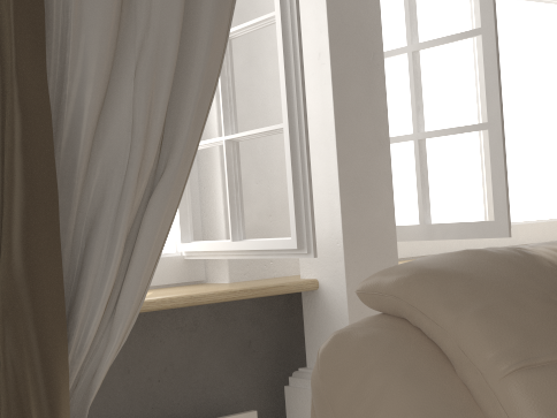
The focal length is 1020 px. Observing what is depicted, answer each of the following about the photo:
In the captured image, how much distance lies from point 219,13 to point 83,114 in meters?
0.38

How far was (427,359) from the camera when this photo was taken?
64.1 inches

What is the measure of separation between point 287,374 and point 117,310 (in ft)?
3.98

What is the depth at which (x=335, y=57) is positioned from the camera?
279cm

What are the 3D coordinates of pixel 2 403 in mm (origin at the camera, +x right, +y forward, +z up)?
(-480, 1800, -340)

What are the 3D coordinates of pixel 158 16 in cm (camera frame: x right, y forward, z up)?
(-24, 204, 38)

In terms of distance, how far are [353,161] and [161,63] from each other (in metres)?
0.90

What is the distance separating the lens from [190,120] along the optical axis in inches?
81.6

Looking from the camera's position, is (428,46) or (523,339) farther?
(428,46)

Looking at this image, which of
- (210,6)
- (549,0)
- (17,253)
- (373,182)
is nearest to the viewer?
(17,253)

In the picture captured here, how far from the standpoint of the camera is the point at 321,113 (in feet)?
9.24

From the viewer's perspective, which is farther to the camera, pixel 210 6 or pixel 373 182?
pixel 373 182

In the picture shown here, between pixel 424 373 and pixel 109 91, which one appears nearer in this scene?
pixel 424 373

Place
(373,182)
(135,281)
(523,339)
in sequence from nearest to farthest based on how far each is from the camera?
(523,339)
(135,281)
(373,182)

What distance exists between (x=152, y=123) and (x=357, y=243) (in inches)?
37.3

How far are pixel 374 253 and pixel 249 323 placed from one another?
450 mm

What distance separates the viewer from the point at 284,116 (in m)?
2.45

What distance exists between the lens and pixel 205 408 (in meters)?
2.91

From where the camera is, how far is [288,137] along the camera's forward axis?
8.02 feet

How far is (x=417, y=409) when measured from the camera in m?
1.55

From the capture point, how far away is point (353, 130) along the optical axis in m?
2.81

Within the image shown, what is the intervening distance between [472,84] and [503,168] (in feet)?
3.45

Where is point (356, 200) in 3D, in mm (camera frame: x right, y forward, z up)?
(214, 2806, 22)
